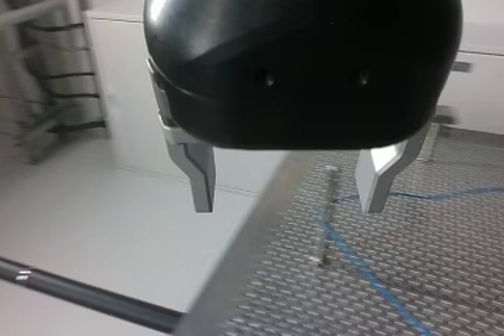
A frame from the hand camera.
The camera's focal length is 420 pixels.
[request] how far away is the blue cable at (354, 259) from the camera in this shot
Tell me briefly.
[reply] Roughly 58.4 cm.
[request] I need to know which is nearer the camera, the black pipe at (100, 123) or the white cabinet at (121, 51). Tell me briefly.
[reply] The white cabinet is closer to the camera.
